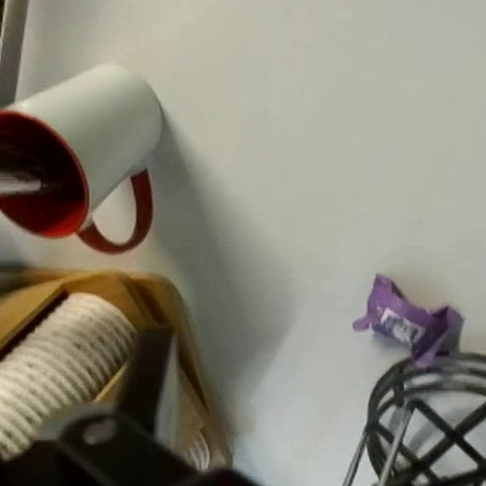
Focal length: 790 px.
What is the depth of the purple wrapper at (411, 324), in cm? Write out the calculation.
Physical size ≈ 7.2 cm
Opposite edges: (366, 302), (455, 346)
Size in the image = √((455 - 366)² + (346 - 302)²) = 99 px
Depth = focal length × physical size / size in the image = 790 × 7.2 / 99 = 57.5 cm
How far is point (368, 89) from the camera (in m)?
0.491
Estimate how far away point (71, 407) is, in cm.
58.7
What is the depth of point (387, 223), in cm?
53.7
